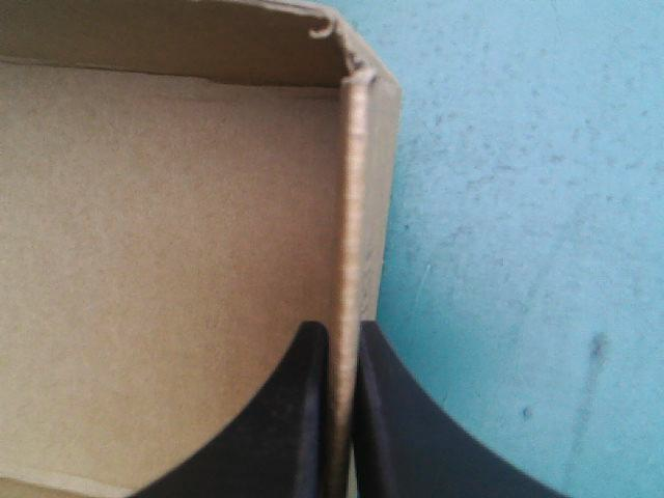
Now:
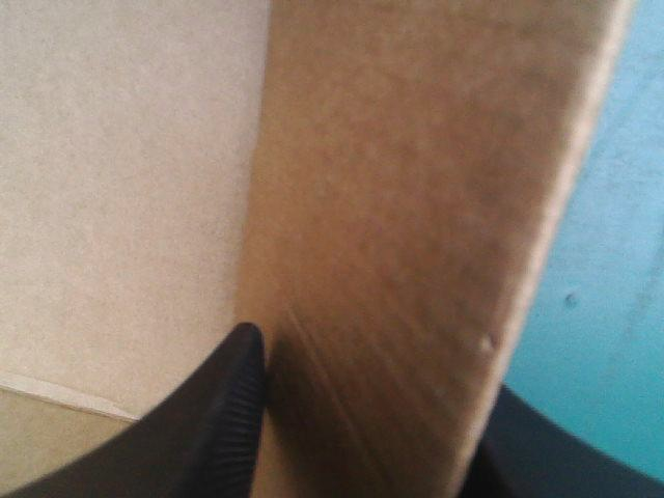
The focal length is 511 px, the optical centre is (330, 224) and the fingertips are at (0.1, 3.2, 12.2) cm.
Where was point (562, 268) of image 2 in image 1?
[517, 384]
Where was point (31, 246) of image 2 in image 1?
[67, 350]
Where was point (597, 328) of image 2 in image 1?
[550, 438]
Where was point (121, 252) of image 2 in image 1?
[142, 349]
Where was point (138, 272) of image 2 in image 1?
[156, 366]
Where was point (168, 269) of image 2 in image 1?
[180, 360]
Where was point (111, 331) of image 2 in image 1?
[133, 423]
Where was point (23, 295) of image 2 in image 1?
[59, 395]
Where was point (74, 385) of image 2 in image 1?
[101, 478]
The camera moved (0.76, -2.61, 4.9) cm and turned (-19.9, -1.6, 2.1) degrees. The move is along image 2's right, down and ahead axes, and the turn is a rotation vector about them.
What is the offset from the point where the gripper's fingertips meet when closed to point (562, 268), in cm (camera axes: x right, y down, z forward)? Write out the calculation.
Match in image 1: (517, 384)
Lens distortion: small
Corrected for the turn = (517, 384) rotated by (19.9, 1.6, -2.1) degrees = (527, 195)
Parallax in y = 195 - 268 = -73 px
Pixels from centre = 195 - 224 = -29 px
Depth = (focal length × move down - pixels from centre × move ahead) / parallax = (511 × (-2.61) - (-29) × 4.9) / (-73) = (-1333.71 - (-142.1)) / (-73) = -1191.61 / (-73) = 16.3 cm
Right of the camera = (x - centre x) × depth / focal length = (562 - 330) × 16.3 / 511 = 7.4 cm
Down from the camera = (y - centre y) × depth / focal length = (268 - 224) × 16.3 / 511 = 1.4 cm
From the fingertips = (right, down, depth) - fingertips = (7.4, 1.4, 16.3) - (0.1, 3.2, 12.2) = (7.3, -1.8, 4.1) cm
Between the fingers? no
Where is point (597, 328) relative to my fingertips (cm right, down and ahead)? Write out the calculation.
Match in image 1: (550, 438)
Lens distortion: small
Corrected for the turn = (550, 438) rotated by (19.9, 1.6, -2.1) degrees = (554, 243)
Parallax in y = 243 - 328 = -85 px
Pixels from centre = 243 - 224 = 19 px
Depth = (focal length × move down - pixels from centre × move ahead) / parallax = (511 × (-2.61) - 19 × 4.9) / (-85) = (-1333.71 - 93.1) / (-85) = -1426.81 / (-85) = 16.8 cm
Right of the camera ≈ 8.7 cm
Down from the camera ≈ 3.3 cm
From the fingertips = (right, down, depth) - fingertips = (8.7, 3.3, 16.8) - (0.1, 3.2, 12.2) = (8.6, 0.1, 4.6) cm
Between the fingers? no
